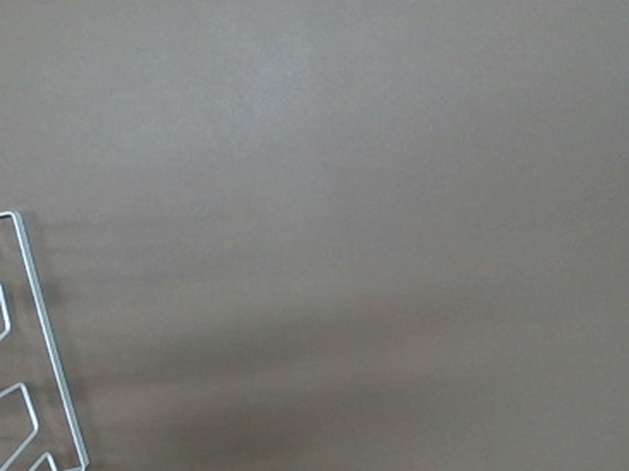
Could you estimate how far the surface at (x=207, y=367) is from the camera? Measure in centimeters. Seen from the camera, the surface at (x=207, y=367) lies at a depth of 53.8 cm.
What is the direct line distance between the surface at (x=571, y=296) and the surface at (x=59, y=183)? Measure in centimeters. Measured point to point, the surface at (x=571, y=296) and the surface at (x=59, y=183) are 42.2 cm apart.
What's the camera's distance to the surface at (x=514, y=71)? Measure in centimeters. The distance from the camera to the surface at (x=514, y=71) is 53.9 cm.
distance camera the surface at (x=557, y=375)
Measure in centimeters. The depth of the surface at (x=557, y=375) is 56.3 cm.
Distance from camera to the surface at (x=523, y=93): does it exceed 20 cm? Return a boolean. true
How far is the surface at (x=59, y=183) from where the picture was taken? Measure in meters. From the viewpoint of this photo, the surface at (x=59, y=183) is 0.516 m away.
